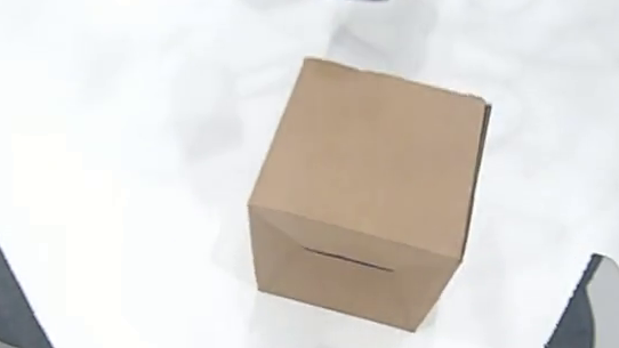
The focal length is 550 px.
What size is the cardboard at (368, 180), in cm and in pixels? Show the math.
True size ≈ 10.8 cm
Edge pixels: (336, 310), (394, 76)
Apparent size = √((394 - 336)² + (310 - 76)²) = 241 px
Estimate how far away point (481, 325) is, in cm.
26.7
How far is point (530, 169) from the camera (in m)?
0.316
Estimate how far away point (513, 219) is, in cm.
29.8
